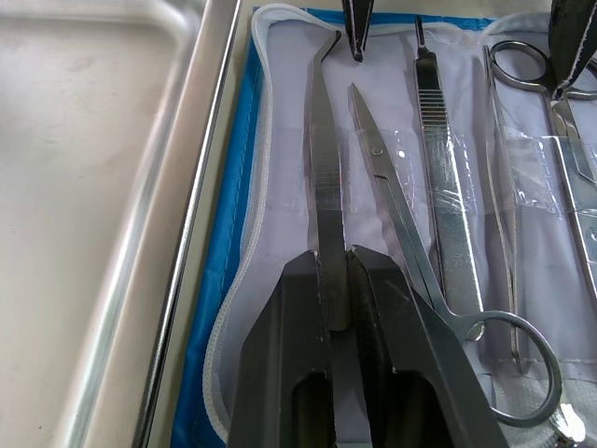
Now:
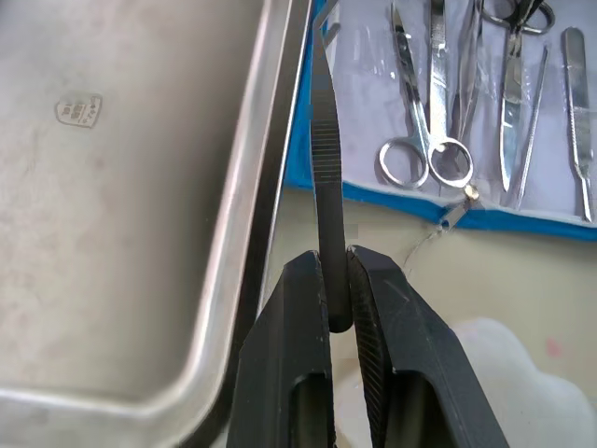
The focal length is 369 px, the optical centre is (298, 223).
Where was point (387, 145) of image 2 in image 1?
hidden
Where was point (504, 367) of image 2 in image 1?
out of view
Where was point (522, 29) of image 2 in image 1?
[567, 94]
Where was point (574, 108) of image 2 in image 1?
out of view
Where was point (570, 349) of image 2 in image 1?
out of view
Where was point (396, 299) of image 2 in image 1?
on the gripper
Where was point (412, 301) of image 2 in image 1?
on the gripper
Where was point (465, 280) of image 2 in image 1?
out of view
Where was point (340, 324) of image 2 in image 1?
on the gripper
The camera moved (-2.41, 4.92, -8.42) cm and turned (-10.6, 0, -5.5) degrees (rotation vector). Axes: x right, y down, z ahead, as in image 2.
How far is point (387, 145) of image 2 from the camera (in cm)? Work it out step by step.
In image 1: hidden, so can't triangulate
Depth ≈ 18.8 cm
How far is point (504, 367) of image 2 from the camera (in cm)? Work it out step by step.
In image 1: out of view, so can't triangulate
Depth ≈ 16.5 cm
